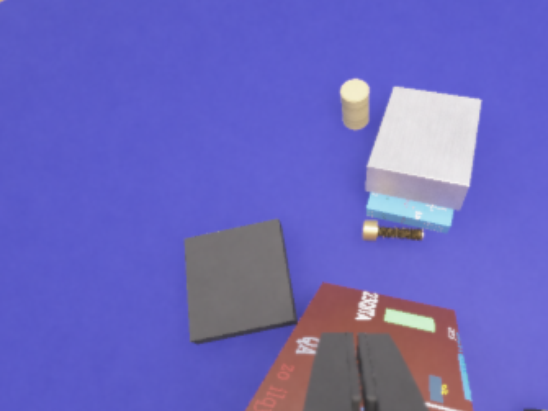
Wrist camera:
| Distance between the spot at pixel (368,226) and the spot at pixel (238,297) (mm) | 125 |
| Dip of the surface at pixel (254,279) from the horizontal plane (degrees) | 0 |
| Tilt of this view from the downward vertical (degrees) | 28 |
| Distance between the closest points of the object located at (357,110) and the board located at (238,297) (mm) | 121 |
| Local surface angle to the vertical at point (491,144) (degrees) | 90 |
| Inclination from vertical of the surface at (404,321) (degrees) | 37 |
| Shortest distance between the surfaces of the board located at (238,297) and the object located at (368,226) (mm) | 68 |
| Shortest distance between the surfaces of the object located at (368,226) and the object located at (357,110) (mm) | 103 |
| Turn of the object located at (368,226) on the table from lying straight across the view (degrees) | 10 |
